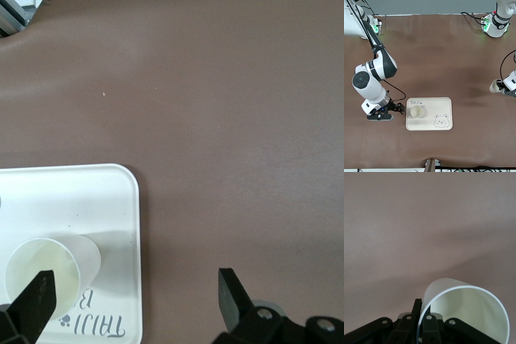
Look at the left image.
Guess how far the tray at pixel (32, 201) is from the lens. 33.6 cm.
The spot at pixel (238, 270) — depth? 30.9 cm.
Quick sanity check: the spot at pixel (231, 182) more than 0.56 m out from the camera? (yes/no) No.
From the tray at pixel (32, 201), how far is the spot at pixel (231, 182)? 24.4 cm.
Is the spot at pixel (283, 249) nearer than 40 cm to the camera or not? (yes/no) Yes.
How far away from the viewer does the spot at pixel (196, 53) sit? 33.1 cm.
